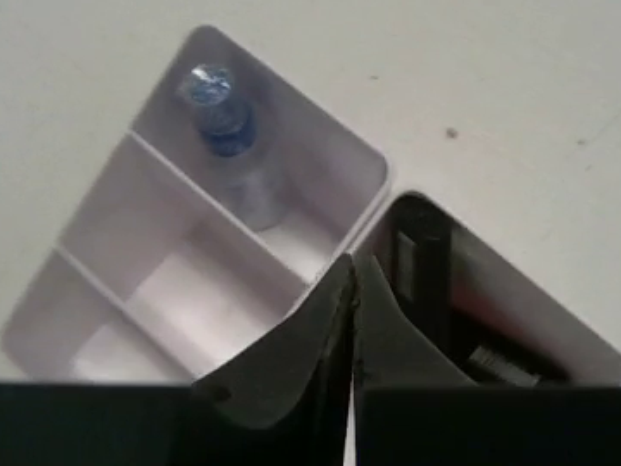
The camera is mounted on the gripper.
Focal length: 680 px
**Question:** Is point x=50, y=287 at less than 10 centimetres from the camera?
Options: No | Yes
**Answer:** No

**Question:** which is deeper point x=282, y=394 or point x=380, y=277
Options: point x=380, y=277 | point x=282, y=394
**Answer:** point x=380, y=277

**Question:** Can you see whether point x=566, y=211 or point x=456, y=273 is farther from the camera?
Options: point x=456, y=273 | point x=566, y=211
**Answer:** point x=566, y=211

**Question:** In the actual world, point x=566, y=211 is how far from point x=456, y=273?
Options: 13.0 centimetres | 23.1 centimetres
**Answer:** 13.0 centimetres

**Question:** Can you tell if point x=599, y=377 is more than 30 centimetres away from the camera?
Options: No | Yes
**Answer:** No

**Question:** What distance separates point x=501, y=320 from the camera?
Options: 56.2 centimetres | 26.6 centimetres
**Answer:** 26.6 centimetres

